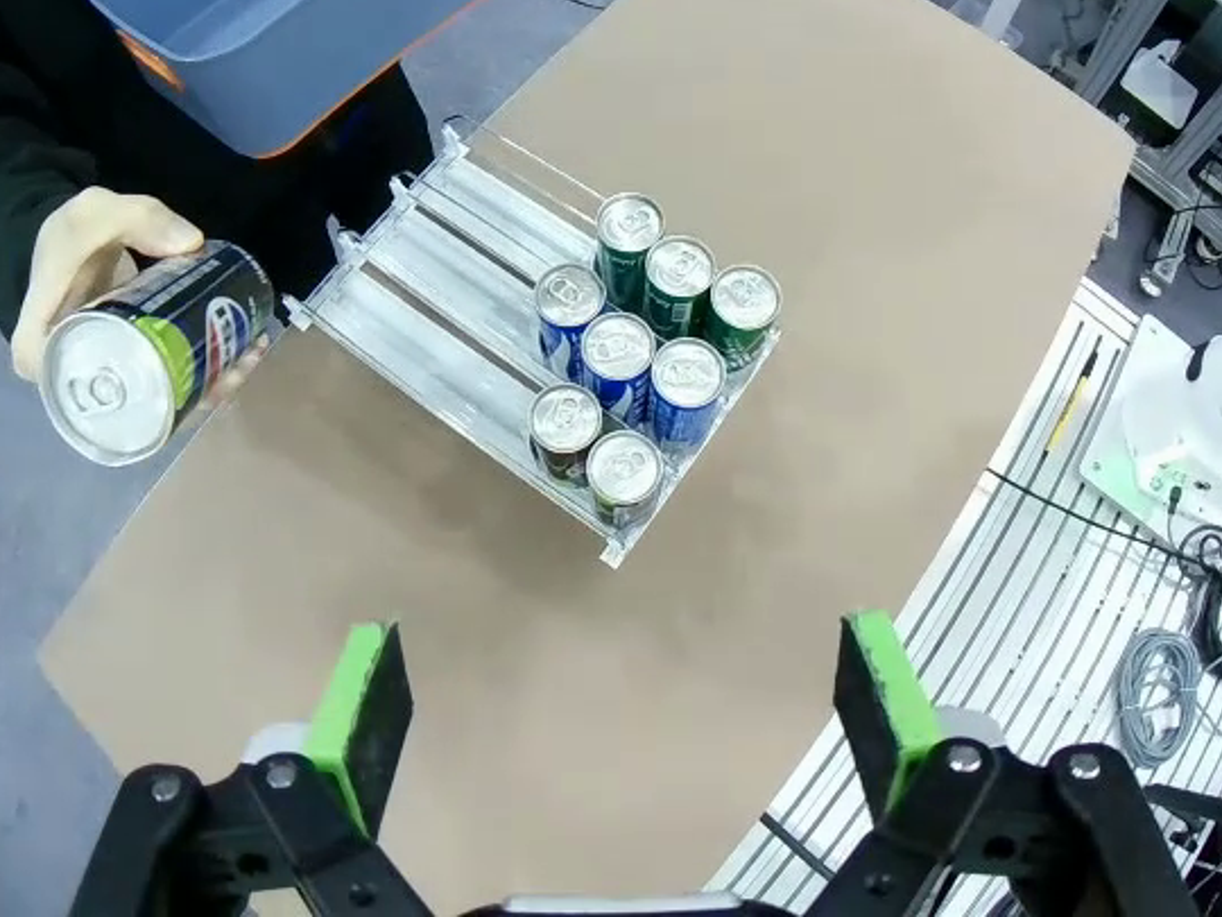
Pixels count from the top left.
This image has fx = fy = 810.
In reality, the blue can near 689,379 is 4.5 centimeters wide.
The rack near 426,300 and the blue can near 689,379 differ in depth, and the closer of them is the blue can.
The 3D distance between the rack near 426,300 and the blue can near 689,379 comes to 29.2 centimeters.
